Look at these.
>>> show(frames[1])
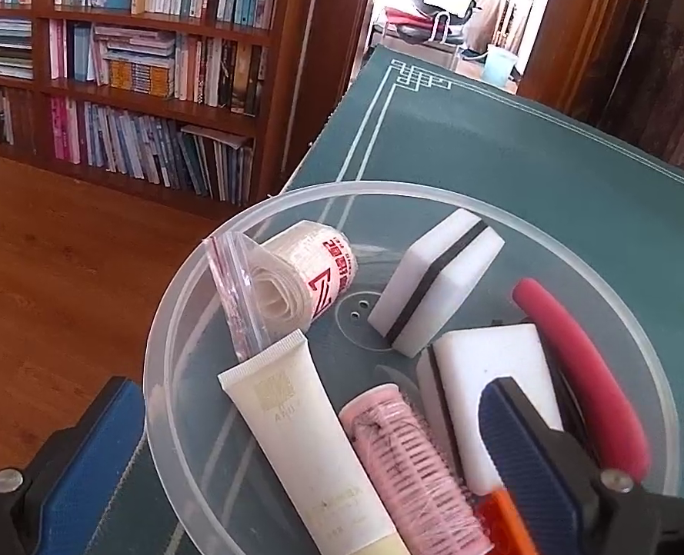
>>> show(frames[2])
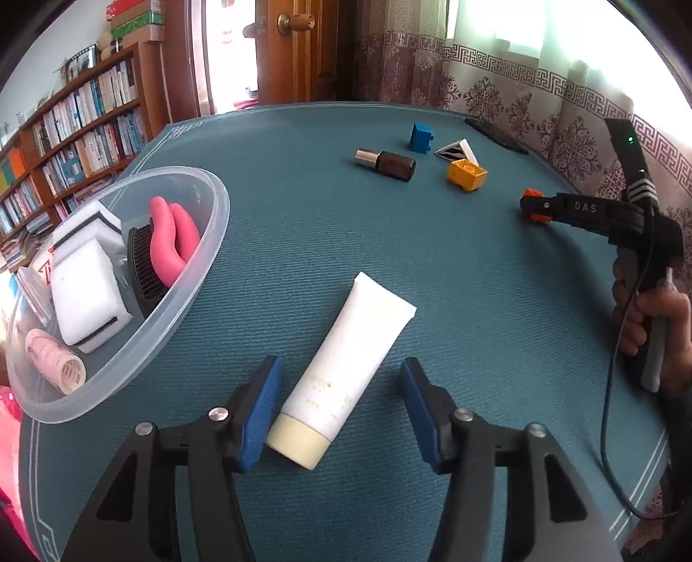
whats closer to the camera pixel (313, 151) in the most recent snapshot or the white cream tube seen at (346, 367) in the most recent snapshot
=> The white cream tube seen at (346, 367) in the most recent snapshot
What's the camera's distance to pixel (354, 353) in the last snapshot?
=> 11.4 centimetres
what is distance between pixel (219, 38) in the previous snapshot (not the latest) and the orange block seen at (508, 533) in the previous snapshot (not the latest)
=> 121.0 centimetres
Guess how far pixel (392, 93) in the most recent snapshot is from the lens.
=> 57.0 centimetres
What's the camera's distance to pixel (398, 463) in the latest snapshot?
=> 9.8 centimetres
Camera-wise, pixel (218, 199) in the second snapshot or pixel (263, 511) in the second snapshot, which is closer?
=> Pixel (263, 511) in the second snapshot
